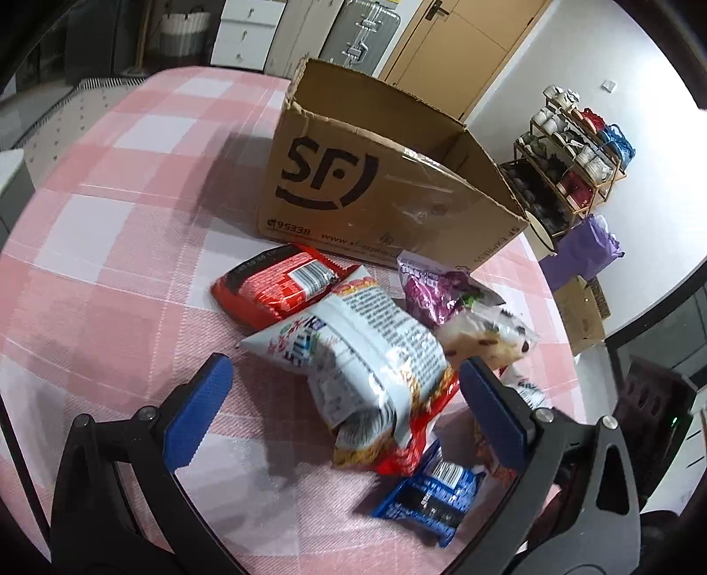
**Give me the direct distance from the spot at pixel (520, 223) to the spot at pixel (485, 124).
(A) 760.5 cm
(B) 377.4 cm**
(B) 377.4 cm

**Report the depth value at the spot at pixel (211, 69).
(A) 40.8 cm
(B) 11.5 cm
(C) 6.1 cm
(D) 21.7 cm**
(A) 40.8 cm

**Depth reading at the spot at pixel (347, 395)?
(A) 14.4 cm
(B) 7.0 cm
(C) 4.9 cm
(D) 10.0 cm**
(D) 10.0 cm

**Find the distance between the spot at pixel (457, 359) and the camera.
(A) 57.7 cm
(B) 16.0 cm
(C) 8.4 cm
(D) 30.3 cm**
(B) 16.0 cm

